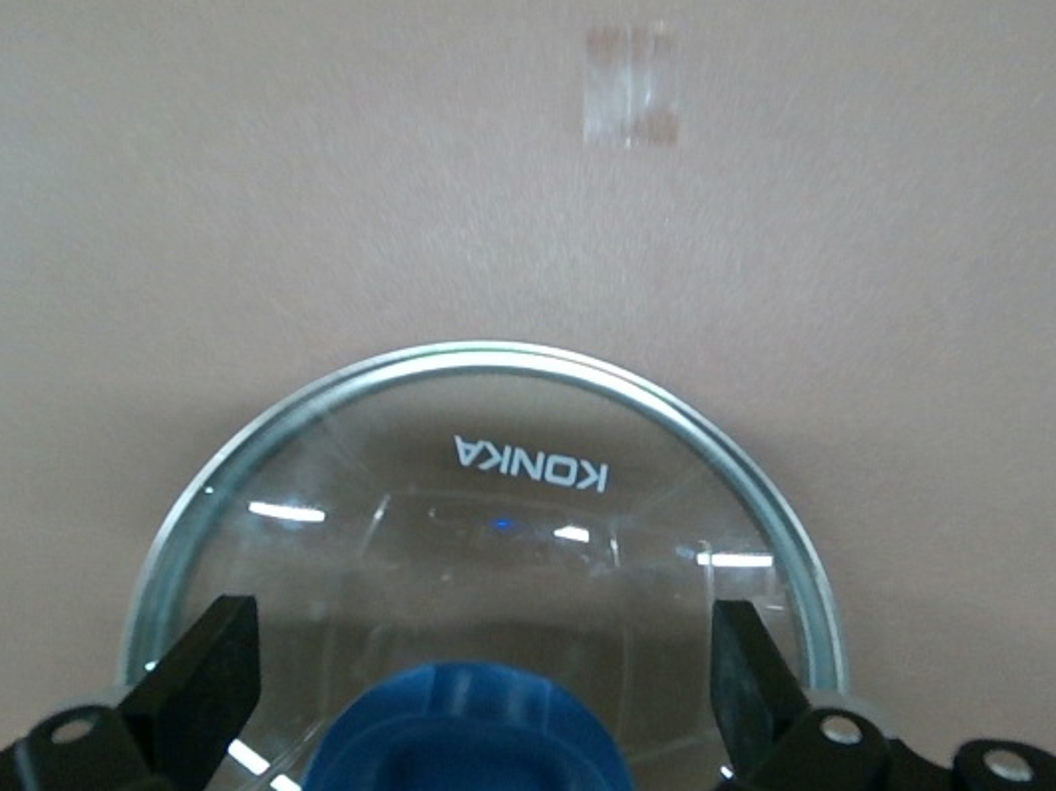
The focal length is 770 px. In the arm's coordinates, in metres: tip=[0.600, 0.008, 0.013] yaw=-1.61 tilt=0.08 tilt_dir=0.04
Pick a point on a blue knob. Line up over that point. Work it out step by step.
Blue knob: at (472, 744)
Going straight down, the gripper lands at: (488, 613)
Offset right in the picture ≈ -0.001 m
Offset up in the picture ≈ -0.010 m
Picture right, in the arm's axes = (cos(yaw), sin(yaw)) = (cos(-1.61), sin(-1.61)) = (-0.039, -0.999)
Picture up, in the arm's axes = (-sin(yaw), cos(yaw)) = (0.999, -0.039)
Move = offset right × picture right + offset up × picture up = -0.001 × (-0.039, -0.999) + (-0.010) × (0.999, -0.039) = (-0.010, 0.001) m
Target = tip + move = (0.600, 0.008) + (-0.010, 0.001) = (0.590, 0.009) m
Distance to move = √((-0.010)² + 0.001²) = 0.010 m
Lined up to begin with (within 0.02 m)? 0.010 < 0.02, so yes
